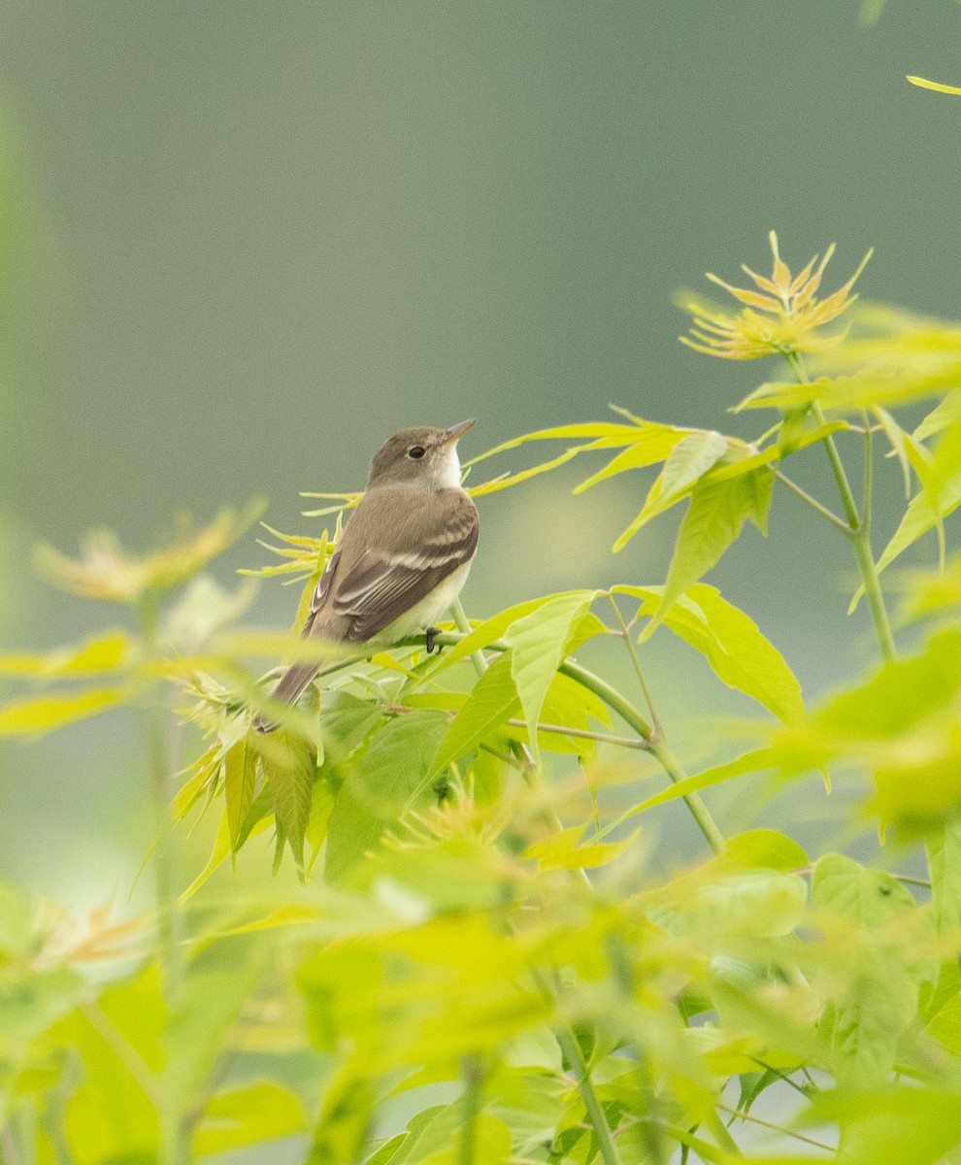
- If you stretched a string from the perched bird at (394,553) straight to pixel (410,555), how long would it be? No need to be exact.
- Around 0.01 meters.
- Compute the depth of the perched bird at (394,553) in camera coordinates. No need to be exact.
- Around 0.81 meters.
- Along the viewing direction, how far away is pixel (189,696)? No need to be exact.
- Around 0.40 meters.
- is pixel (410,555) nearer to camera compared to pixel (935,760)
- No.
